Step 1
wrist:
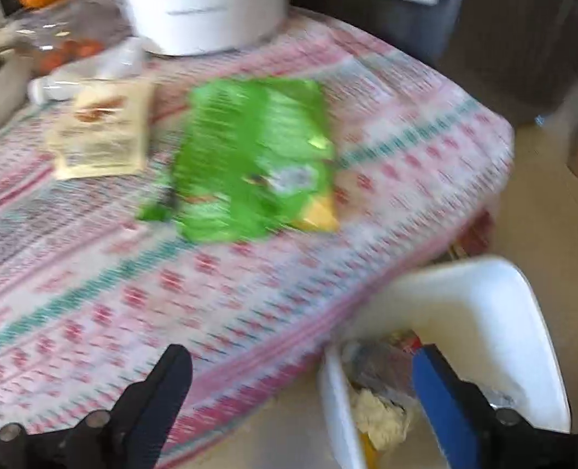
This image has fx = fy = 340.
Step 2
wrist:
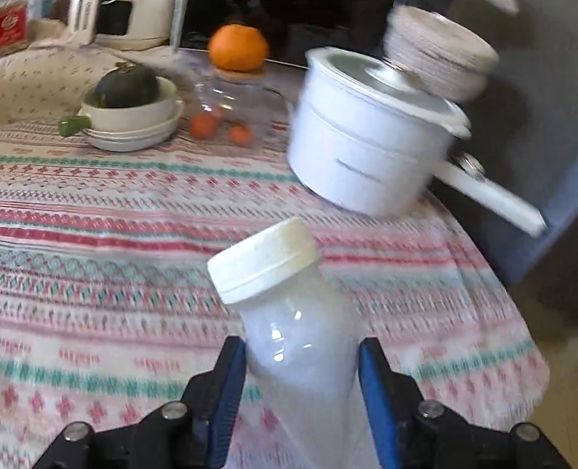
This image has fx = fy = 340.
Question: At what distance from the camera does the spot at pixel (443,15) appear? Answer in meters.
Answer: about 0.457 metres

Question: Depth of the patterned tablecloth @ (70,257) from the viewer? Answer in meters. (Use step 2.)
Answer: about 0.299 metres

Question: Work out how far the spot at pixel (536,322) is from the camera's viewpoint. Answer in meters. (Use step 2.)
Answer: about 0.653 metres

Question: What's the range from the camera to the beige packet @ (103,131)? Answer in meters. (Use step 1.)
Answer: about 0.247 metres

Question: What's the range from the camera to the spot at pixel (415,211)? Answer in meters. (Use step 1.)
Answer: about 0.253 metres

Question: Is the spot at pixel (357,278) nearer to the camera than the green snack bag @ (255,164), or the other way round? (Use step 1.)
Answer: the spot at pixel (357,278)

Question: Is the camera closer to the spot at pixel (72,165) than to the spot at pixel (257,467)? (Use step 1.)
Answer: yes

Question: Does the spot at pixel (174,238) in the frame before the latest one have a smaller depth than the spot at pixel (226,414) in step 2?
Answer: no

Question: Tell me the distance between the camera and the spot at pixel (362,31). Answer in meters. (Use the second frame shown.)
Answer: about 0.492 metres

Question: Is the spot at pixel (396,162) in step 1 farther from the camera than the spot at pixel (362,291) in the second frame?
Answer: no

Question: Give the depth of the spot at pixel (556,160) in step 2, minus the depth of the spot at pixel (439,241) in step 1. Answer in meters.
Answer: 0.172 metres

